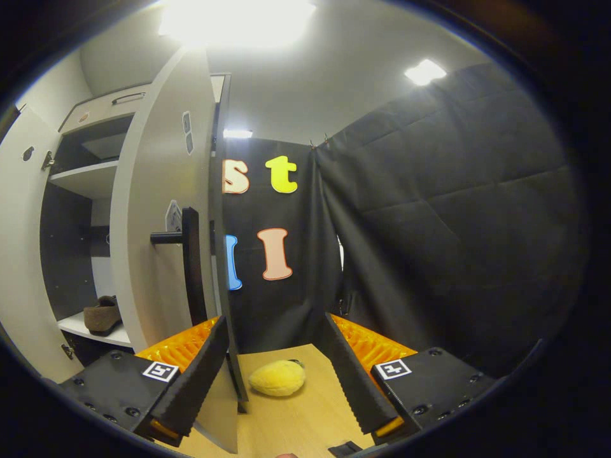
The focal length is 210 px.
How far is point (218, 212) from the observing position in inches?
13.29

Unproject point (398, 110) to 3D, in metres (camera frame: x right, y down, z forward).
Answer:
(0.456, -0.613, 0.715)

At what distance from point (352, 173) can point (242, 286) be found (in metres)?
0.899

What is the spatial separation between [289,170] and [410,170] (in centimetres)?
76.8

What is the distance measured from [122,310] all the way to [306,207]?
1.204 metres

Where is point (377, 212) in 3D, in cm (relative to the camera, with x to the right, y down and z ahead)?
(32.7, -8.7, 88.2)

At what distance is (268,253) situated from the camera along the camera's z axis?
110.5 centimetres

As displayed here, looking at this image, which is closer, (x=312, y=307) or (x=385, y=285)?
(x=385, y=285)

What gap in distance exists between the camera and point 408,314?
27.34 inches

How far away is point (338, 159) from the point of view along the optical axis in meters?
1.133

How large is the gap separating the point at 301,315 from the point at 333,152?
1127 millimetres

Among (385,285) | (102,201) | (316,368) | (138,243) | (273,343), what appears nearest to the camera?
(138,243)

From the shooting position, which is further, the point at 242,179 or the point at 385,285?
the point at 242,179

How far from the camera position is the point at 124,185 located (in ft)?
0.244

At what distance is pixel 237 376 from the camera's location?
327mm

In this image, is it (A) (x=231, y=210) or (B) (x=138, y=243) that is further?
(A) (x=231, y=210)

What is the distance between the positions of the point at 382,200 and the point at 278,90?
1466 millimetres

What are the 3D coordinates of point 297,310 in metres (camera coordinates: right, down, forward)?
(-0.033, 0.544, 1.108)

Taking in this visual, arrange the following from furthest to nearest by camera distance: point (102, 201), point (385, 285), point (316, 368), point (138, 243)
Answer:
point (385, 285), point (316, 368), point (102, 201), point (138, 243)

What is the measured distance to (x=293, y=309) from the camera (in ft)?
3.613

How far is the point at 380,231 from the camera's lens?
2.850ft

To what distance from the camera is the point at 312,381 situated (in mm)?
544

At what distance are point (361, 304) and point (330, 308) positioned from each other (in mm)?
213
